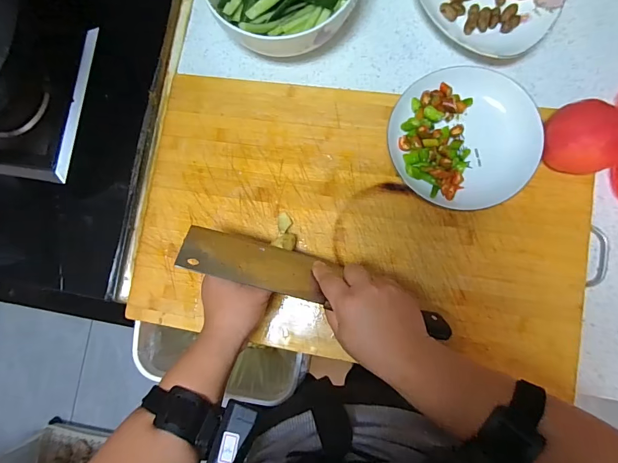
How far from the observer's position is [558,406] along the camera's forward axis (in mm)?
305

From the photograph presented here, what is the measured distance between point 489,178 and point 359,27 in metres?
0.28

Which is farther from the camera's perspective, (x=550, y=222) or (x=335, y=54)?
(x=335, y=54)

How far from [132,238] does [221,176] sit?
0.16 meters

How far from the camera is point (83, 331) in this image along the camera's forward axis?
1.35 metres

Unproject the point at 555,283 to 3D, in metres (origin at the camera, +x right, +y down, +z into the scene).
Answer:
(0.294, 0.063, 0.477)

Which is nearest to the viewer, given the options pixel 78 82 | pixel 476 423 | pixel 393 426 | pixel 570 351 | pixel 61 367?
pixel 476 423

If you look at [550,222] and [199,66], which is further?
[199,66]

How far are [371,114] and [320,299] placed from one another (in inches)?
10.64

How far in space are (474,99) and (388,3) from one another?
0.20 metres

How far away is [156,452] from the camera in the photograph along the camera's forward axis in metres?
0.30

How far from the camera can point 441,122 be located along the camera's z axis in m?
0.49

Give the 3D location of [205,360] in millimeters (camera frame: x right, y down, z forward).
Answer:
(-100, 123, 358)

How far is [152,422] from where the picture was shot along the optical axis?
1.049ft

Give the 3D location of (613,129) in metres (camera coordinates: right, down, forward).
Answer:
(0.322, -0.109, 0.427)

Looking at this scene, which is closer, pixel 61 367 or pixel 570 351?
pixel 570 351

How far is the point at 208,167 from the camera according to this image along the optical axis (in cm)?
51.4

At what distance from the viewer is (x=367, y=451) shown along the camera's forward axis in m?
0.34

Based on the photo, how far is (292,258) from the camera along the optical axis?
1.385ft

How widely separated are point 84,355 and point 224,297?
1287 millimetres

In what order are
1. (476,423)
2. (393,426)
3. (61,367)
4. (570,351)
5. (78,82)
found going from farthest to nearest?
1. (61,367)
2. (78,82)
3. (570,351)
4. (393,426)
5. (476,423)

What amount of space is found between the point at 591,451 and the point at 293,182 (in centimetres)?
38.4

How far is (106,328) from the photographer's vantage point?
1.39m
